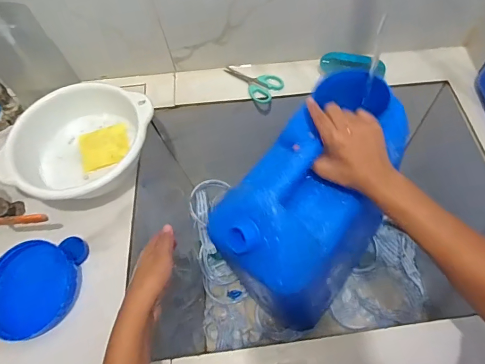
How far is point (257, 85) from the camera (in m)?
0.698
